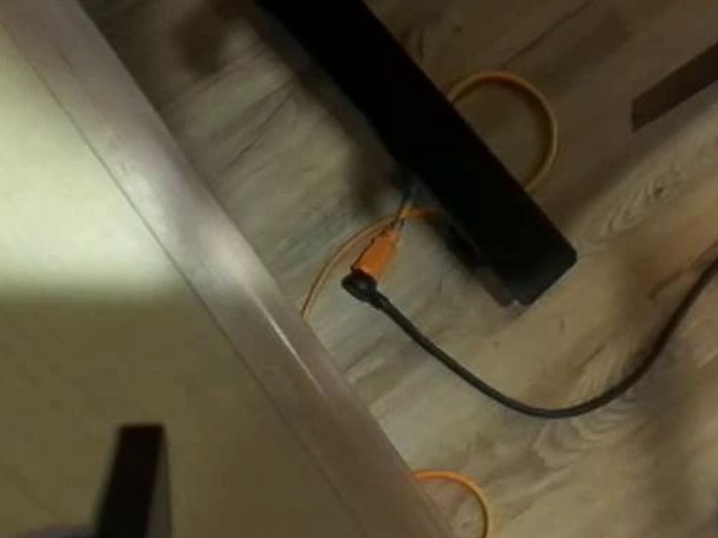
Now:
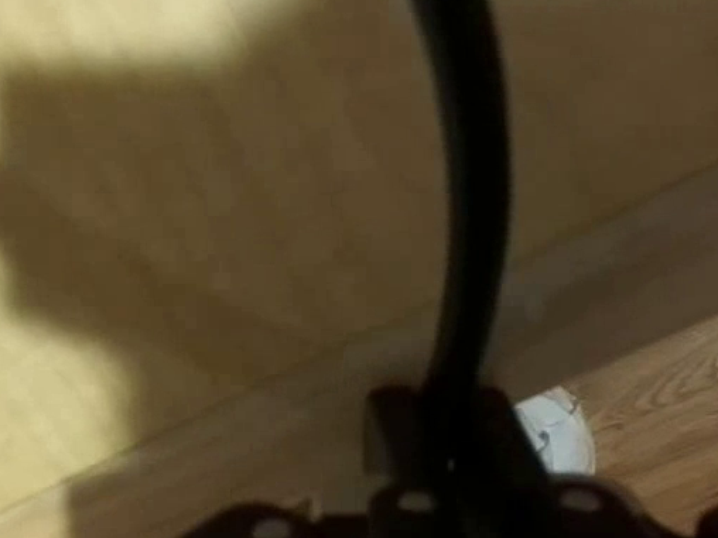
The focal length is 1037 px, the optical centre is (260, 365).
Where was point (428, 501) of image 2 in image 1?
on the gripper
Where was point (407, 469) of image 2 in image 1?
on the gripper
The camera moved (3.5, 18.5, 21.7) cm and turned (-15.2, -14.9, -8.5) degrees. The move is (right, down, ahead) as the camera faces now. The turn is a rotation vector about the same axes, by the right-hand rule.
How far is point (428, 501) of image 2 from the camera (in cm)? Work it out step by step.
In image 1: it moves with the camera, so can't triangulate
Estimated depth ≈ 12.9 cm
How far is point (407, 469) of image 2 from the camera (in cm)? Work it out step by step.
In image 1: it moves with the camera, so can't triangulate
Estimated depth ≈ 13.9 cm
